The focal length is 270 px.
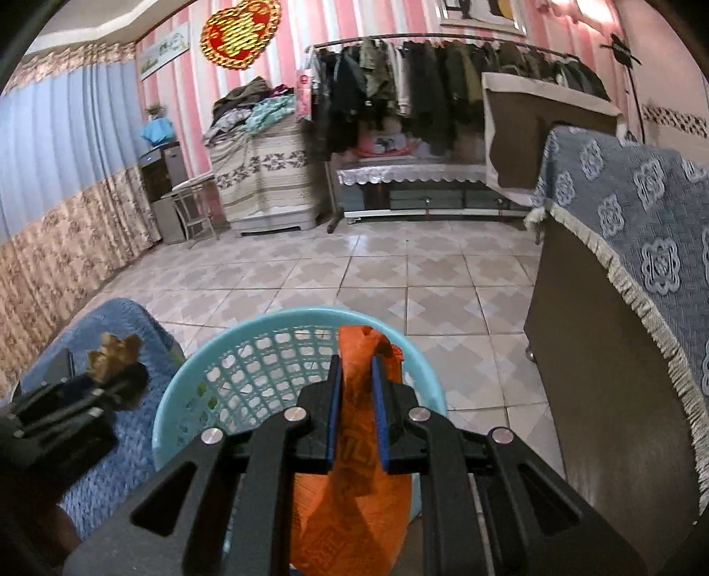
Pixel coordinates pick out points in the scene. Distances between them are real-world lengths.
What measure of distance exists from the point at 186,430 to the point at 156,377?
140 millimetres

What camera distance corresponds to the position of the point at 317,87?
1.339 meters

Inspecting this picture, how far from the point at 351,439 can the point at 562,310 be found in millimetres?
667

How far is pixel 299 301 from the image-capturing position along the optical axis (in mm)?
1216

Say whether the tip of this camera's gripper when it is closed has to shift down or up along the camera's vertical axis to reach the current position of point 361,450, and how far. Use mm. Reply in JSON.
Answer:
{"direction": "down", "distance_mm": 25}

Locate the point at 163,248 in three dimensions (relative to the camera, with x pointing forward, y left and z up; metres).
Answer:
(2.343, 2.031, 0.444)

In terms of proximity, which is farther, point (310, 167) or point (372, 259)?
point (310, 167)

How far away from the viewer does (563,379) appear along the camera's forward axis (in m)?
0.510

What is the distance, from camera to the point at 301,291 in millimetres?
1285

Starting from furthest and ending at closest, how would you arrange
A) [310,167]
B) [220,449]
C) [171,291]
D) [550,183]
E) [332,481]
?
[310,167] → [171,291] → [550,183] → [332,481] → [220,449]

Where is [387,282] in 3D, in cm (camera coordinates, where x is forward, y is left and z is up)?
(126.1, -14.4, 4.1)

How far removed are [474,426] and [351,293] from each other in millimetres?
771

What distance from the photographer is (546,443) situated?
51.2cm

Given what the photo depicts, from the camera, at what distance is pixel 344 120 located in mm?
1565

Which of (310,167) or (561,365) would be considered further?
(310,167)

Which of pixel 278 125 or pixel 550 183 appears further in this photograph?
pixel 278 125

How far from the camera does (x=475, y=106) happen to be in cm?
125.1

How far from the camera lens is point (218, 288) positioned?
4.663 ft

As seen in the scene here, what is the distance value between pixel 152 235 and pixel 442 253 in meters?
2.913

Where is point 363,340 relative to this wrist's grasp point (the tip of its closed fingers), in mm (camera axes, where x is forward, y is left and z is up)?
(-3, -2, 13)

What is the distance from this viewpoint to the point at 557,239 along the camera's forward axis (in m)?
0.521

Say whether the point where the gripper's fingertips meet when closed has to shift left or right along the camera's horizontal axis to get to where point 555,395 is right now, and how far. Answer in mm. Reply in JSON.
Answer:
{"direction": "right", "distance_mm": 531}

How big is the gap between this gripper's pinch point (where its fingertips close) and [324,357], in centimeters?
19.9

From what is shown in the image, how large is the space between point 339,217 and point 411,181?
63.5 cm

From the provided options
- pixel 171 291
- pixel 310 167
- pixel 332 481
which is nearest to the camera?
pixel 332 481

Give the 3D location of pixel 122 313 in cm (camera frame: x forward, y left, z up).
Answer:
(35.4, 41.6, -4.0)

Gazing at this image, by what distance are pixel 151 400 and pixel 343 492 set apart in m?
0.277
